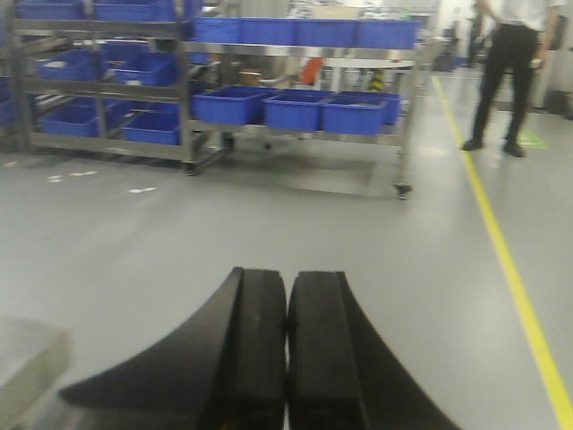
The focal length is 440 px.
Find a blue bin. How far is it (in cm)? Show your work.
Pixel: (377, 33)
Edge pixels: (357, 34), (416, 34)
Size in pixels = 416 - 357 = 59 px
Actual size: about 32.3 cm
Depth = focal length * actual size / size in pixels = 440 * 32.3 / 59 = 240.9 cm
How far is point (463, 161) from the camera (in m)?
3.408
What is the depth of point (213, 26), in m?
2.790
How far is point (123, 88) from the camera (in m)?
3.055
